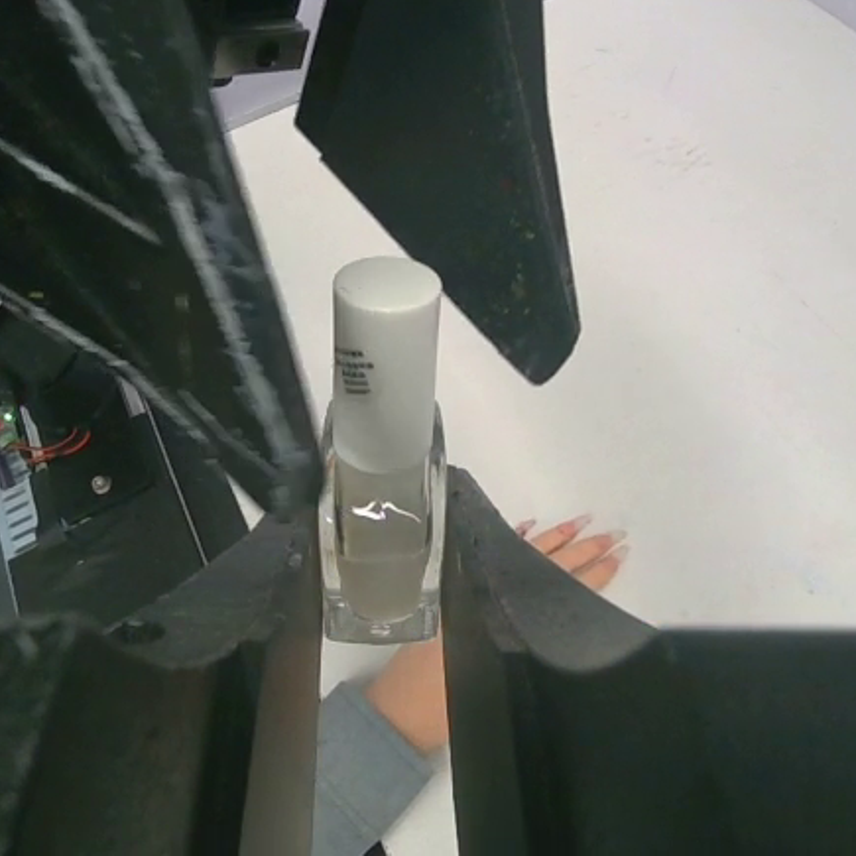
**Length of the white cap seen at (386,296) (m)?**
Probably 0.032 m.

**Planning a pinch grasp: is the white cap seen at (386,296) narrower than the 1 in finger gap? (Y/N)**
Y

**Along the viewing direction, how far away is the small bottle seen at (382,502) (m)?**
It's 0.121 m away.

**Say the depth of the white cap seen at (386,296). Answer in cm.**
Roughly 10.6 cm from the viewpoint.

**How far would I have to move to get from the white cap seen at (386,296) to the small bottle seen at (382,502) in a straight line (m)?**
I get 0.034 m.

